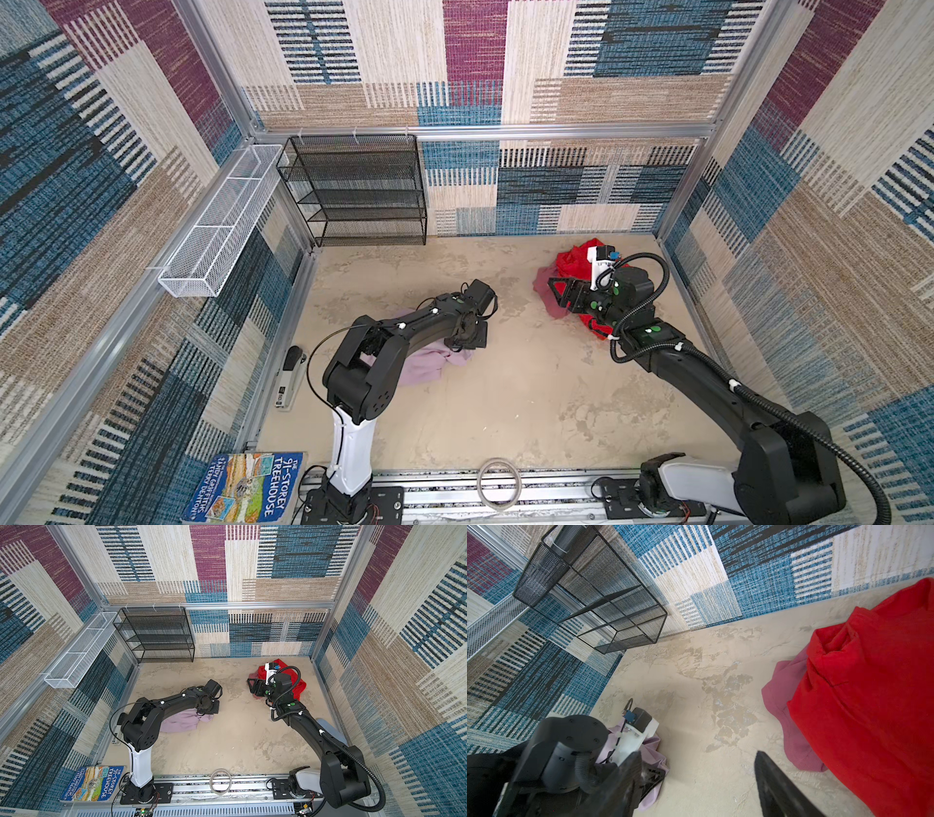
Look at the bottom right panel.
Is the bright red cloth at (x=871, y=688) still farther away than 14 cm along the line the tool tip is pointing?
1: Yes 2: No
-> 2: No
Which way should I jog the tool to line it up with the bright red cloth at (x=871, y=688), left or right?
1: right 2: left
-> 1: right
